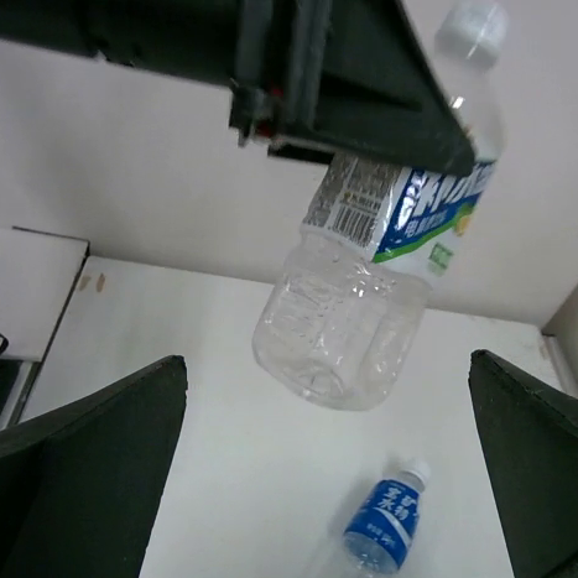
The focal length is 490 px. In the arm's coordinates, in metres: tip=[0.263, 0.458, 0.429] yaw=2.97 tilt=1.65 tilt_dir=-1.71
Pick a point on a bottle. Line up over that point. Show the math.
Bottle: at (385, 225)
Going straight down, the gripper lands: below the image
Gap right in the image ≈ 0.020 m
Gap up in the image ≈ 0.070 m
Image right, in the arm's axes = (cos(yaw), sin(yaw)) = (cos(2.97), sin(2.97)) = (-0.985, 0.171)
Image up, in the arm's axes = (-sin(yaw), cos(yaw)) = (-0.171, -0.985)
Move = gap right · image right + gap up · image up = 0.020 · (-0.985, 0.171) + 0.070 · (-0.171, -0.985) = (-0.032, -0.066) m
Goal = tip + move = (0.263, 0.458) + (-0.032, -0.066) = (0.231, 0.392) m
Distance to move = √((-0.032)² + (-0.066)²) = 0.073 m
Lined up before the move (within 0.02 m)? 0.073 ≥ 0.02, so no
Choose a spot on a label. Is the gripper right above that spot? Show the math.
Label: at (388, 516)
Going straight down, the gripper lands: below the image
Gap right in the image ≈ 0.157 m
Gap up in the image ≈ 0.090 m
Image right, in the arm's axes = (cos(yaw), sin(yaw)) = (cos(2.97), sin(2.97)) = (-0.985, 0.171)
Image up, in the arm's axes = (-sin(yaw), cos(yaw)) = (-0.171, -0.985)
Move = gap right · image right + gap up · image up = 0.157 · (-0.985, 0.171) + 0.090 · (-0.171, -0.985) = (-0.170, -0.062) m
Goal = tip + move = (0.263, 0.458) + (-0.170, -0.062) = (0.093, 0.396) m
Distance to move = √((-0.170)² + (-0.062)²) = 0.181 m
Lined up (within 0.02 m)? 0.181 ≥ 0.02, so no
